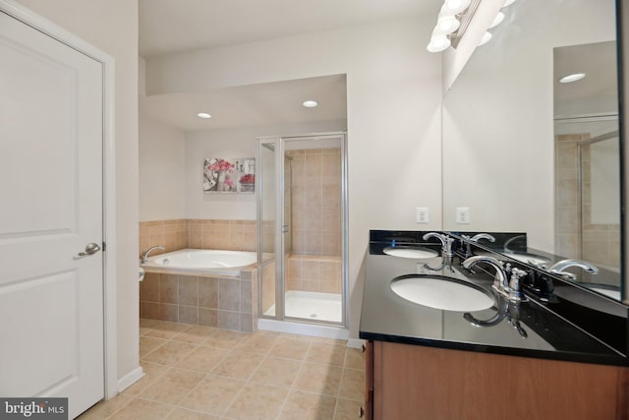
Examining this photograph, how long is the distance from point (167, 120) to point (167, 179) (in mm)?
763

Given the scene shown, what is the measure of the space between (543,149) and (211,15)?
2.28 metres

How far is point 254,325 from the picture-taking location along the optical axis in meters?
2.33

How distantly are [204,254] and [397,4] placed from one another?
11.3 feet

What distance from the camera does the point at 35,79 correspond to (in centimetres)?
117

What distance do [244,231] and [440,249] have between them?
8.33ft

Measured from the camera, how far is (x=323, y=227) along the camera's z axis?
327 centimetres

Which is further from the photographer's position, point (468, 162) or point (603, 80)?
point (468, 162)

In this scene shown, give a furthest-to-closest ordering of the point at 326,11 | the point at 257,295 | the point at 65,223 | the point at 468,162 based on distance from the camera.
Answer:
the point at 257,295 > the point at 326,11 > the point at 468,162 > the point at 65,223

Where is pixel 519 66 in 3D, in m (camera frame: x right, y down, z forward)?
(0.86, -0.60, 1.06)

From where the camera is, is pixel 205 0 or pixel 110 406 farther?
pixel 205 0

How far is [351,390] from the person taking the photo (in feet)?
5.22

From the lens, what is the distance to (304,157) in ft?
9.62

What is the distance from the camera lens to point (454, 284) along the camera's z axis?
1.12 metres

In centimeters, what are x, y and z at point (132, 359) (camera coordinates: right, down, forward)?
(-119, 98, 165)

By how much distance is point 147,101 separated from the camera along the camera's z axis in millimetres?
2615

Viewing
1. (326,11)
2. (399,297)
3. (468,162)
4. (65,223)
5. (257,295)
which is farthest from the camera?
(257,295)

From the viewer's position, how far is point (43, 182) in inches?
47.4

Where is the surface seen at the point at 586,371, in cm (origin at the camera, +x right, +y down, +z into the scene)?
(59, 35, 54)

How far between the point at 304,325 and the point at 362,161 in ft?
5.14

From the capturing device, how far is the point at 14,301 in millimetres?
1116

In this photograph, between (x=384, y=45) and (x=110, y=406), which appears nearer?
(x=110, y=406)

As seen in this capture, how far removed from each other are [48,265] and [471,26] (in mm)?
2631
